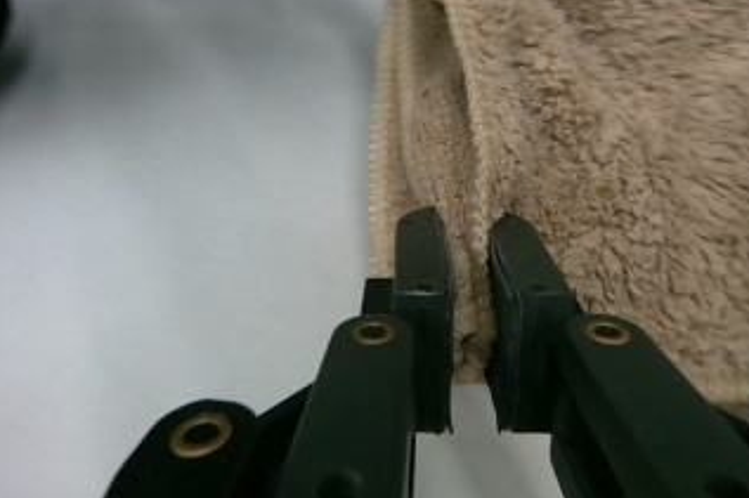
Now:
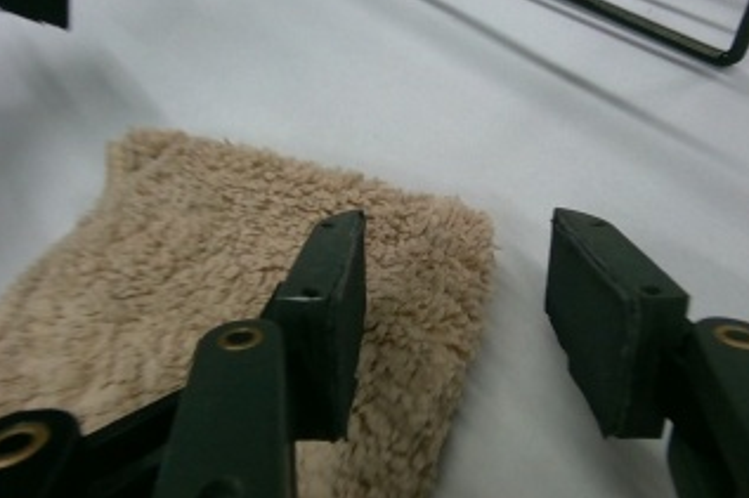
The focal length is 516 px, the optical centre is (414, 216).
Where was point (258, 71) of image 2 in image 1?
out of view
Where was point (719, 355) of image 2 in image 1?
on the gripper
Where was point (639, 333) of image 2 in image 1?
on the gripper
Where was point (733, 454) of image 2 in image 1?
on the gripper
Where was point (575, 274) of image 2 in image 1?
on the gripper
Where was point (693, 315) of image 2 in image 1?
on the gripper
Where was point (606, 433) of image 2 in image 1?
on the gripper
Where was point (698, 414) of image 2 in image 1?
on the gripper
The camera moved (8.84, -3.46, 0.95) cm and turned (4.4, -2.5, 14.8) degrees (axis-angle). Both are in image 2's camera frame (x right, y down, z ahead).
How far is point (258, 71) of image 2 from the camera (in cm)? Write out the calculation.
In image 1: out of view, so can't triangulate
Depth ≈ 19.0 cm
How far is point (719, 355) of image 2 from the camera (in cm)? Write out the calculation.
In image 1: it moves with the camera, so can't triangulate
Depth ≈ 6.0 cm
